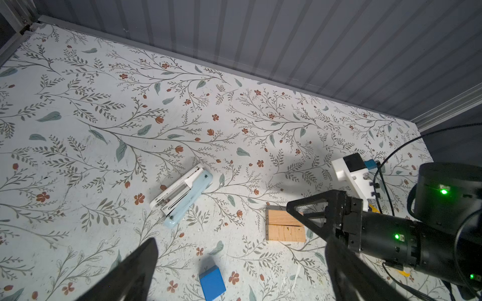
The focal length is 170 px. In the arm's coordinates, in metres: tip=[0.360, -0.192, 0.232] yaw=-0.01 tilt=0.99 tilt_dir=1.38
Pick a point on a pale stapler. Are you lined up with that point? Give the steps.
Pale stapler: pixel (182, 194)
Spot straight below the gripper: (204, 249)
Error right in the image ≈ -0.045 m
Error up in the image ≈ 0.076 m
Image right, in the arm's axes = (cos(yaw), sin(yaw)) = (cos(-0.01), sin(-0.01)) = (1.000, -0.010)
Image up, in the arm's axes = (-sin(yaw), cos(yaw)) = (0.010, 1.000)
Move = error right * image right + error up * image up = -0.045 * (1.000, -0.010) + 0.076 * (0.010, 1.000) = (-0.044, 0.076) m
Target = tip + move = (0.360, -0.192) + (-0.044, 0.076) = (0.316, -0.116) m
Distance to move = sqrt((-0.044)^2 + 0.076^2) = 0.088 m
Lined up (within 0.02 m)? 0.088 >= 0.02, so no
